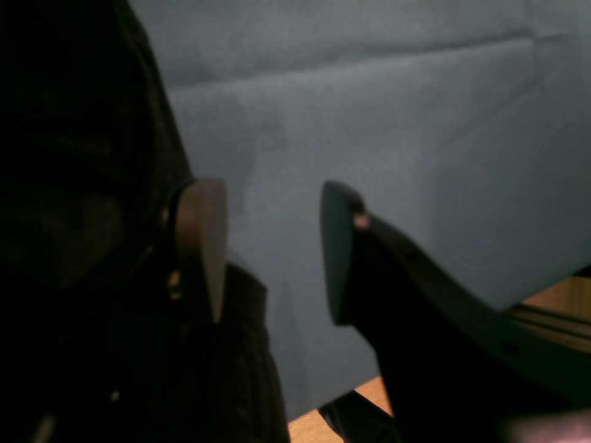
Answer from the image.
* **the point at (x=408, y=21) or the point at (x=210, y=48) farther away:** The point at (x=408, y=21)
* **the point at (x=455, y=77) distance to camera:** 8 inches
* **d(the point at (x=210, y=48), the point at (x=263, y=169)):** 2 inches
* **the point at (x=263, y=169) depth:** 6 inches
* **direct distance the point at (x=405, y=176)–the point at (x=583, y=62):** 7 inches
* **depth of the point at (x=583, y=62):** 10 inches
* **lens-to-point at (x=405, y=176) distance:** 8 inches
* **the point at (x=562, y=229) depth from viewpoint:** 10 inches
